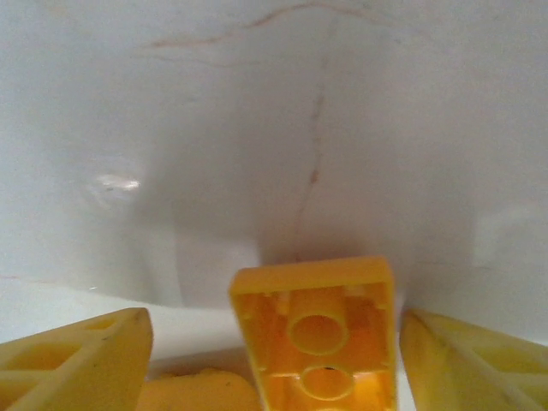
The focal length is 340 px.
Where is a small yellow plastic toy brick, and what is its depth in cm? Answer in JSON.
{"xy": [317, 320], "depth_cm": 7.8}
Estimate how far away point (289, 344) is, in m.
0.083
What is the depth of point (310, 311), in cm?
7.1
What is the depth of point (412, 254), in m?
0.084
